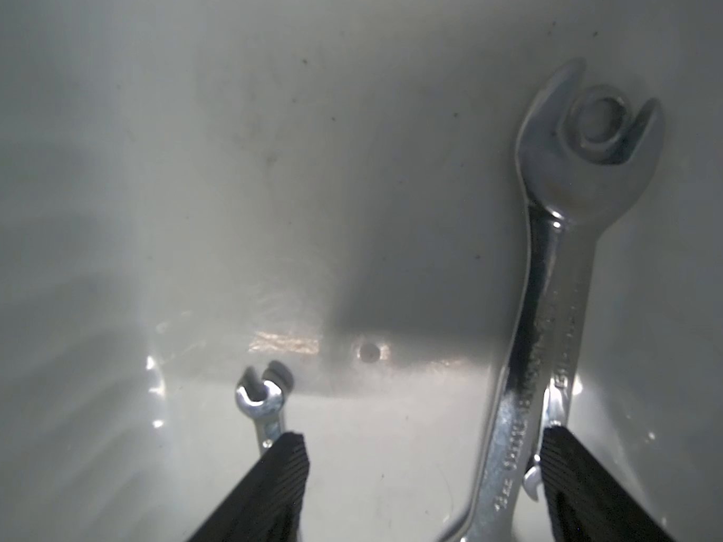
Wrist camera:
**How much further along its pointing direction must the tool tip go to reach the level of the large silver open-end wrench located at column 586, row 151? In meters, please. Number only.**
0.032

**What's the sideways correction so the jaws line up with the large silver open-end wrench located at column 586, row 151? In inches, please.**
right: 1.8

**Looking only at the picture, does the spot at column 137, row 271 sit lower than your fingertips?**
no

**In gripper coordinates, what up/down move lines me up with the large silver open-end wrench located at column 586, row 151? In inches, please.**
up: 2.5

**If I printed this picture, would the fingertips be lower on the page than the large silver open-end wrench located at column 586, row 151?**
yes

